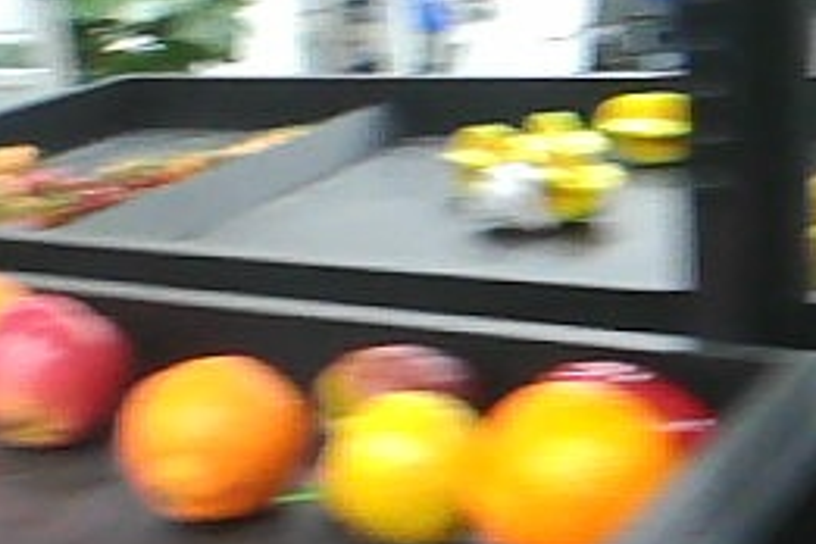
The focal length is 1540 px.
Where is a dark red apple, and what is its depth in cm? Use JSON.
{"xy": [51, 364], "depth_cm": 96.8}
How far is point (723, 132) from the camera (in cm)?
83.9
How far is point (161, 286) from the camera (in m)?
1.20
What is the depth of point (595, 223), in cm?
141.0
